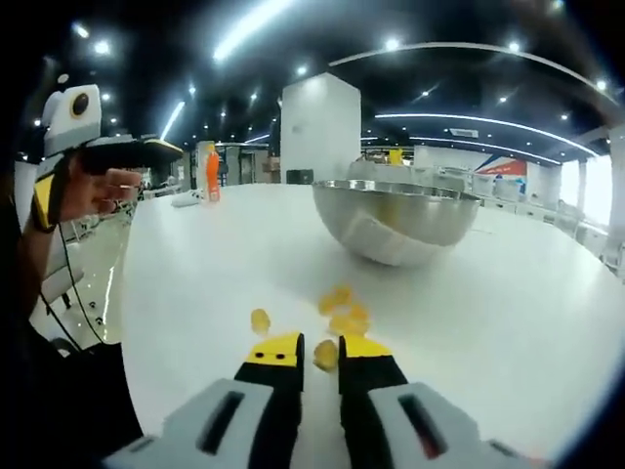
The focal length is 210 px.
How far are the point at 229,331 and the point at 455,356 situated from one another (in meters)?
0.172

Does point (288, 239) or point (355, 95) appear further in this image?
point (355, 95)

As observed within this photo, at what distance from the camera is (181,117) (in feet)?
12.260

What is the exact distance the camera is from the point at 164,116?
337.0 centimetres

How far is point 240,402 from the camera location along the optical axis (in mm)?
49

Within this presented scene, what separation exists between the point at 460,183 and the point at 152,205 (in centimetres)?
265.4

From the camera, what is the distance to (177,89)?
2469mm

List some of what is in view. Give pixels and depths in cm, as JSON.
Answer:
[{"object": "shiny stainless steel bowl", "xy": [395, 219], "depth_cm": 15.2}, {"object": "round white desk", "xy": [215, 264], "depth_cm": 24.7}]

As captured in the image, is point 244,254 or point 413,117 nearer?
point 244,254

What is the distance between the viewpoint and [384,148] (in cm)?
585.4

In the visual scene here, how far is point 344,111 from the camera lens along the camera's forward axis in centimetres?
300.7

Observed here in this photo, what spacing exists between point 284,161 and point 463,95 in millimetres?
3896

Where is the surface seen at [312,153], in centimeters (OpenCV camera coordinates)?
(-14.7, -128.4, 302.1)

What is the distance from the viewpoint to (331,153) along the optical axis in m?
2.962

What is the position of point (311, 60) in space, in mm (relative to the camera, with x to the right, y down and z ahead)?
(-167, -2807, 2379)

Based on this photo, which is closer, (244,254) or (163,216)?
(244,254)

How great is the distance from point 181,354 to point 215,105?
17.228ft

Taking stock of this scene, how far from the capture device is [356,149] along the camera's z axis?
3.404m
